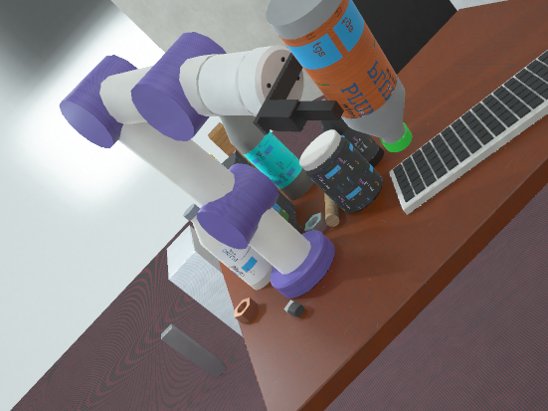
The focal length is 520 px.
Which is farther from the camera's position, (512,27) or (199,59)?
(512,27)

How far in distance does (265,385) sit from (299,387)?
8.0 centimetres

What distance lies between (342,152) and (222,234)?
0.768 ft

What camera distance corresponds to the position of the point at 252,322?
0.901 meters

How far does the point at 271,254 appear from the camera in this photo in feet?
2.716

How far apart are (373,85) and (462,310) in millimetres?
1594

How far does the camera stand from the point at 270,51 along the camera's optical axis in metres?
0.528

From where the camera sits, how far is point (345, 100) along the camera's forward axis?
46.2 cm

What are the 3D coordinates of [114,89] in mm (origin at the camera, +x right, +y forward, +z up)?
(-213, 700, 156)

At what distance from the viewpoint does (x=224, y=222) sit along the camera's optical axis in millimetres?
772

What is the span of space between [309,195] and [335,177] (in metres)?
0.251

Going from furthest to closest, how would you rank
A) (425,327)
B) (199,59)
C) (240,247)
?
(425,327) → (240,247) → (199,59)

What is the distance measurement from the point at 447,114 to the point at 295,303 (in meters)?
0.414

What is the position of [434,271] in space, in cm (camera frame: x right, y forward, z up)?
(19.9, 64.5, -8.2)

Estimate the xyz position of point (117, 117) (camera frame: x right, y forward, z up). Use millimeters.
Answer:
(-217, 725, 122)

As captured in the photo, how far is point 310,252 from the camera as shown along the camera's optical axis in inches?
33.09

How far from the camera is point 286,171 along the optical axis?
110.5 centimetres

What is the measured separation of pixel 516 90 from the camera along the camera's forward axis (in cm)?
75.6

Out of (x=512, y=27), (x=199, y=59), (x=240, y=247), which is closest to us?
(x=199, y=59)

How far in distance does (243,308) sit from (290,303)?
146mm

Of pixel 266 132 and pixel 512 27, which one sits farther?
pixel 512 27

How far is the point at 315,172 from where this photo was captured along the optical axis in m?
0.855
